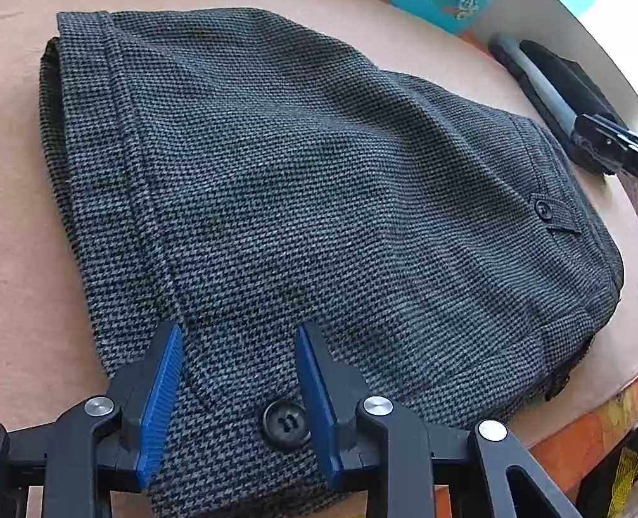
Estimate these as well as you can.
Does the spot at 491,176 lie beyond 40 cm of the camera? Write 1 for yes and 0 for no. 0
